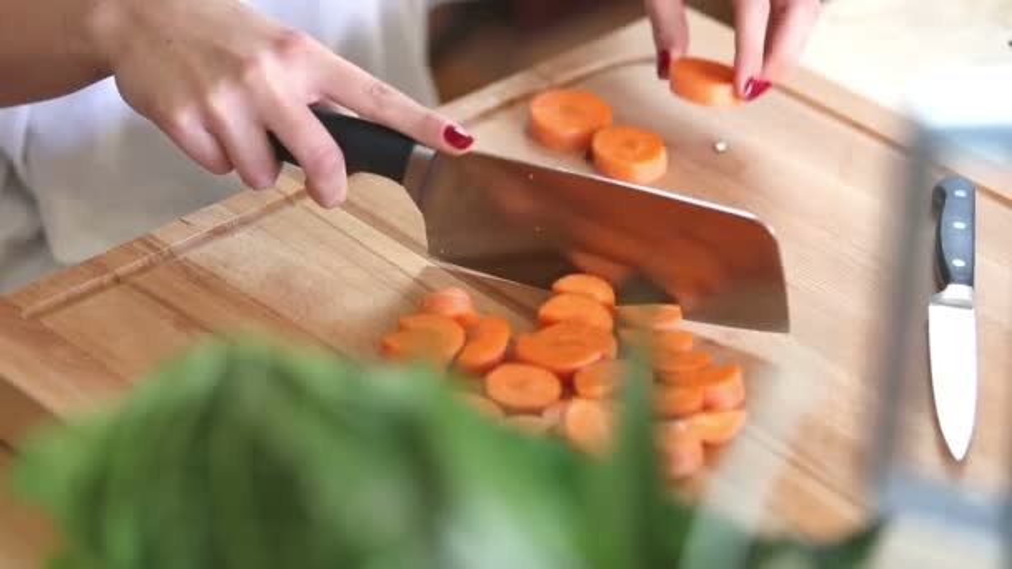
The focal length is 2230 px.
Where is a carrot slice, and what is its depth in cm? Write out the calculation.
Pixel: (566, 346)
Opposite edges: (516, 350), (616, 343)
Size in pixels = √((616 − 516)² + (350 − 343)²) = 100 px
True size ≈ 4.6 cm
Depth = focal length × true size ÷ size in pixels = 2230 × 4.6 ÷ 100 = 102.6 cm
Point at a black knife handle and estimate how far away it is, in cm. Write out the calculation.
Pixel: (360, 145)
Opposite edges: (268, 133), (410, 155)
Size in pixels = √((410 − 268)² + (155 − 133)²) = 144 px
True size ≈ 6.8 cm
Depth = focal length × true size ÷ size in pixels = 2230 × 6.8 ÷ 144 = 105.3 cm
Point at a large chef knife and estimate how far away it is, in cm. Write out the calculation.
Pixel: (576, 228)
Opposite edges: (272, 138), (786, 293)
Size in pixels = √((786 − 272)² + (293 − 138)²) = 537 px
True size ≈ 25.6 cm
Depth = focal length × true size ÷ size in pixels = 2230 × 25.6 ÷ 537 = 106.3 cm
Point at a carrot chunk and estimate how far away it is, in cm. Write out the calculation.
Pixel: (568, 118)
Opposite edges: (531, 122), (613, 113)
Size in pixels = √((613 − 531)² + (122 − 113)²) = 82 px
True size ≈ 4.4 cm
Depth = focal length × true size ÷ size in pixels = 2230 × 4.4 ÷ 82 = 119.7 cm
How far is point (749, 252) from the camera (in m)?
1.032
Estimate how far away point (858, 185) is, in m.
1.160
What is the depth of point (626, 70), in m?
1.250
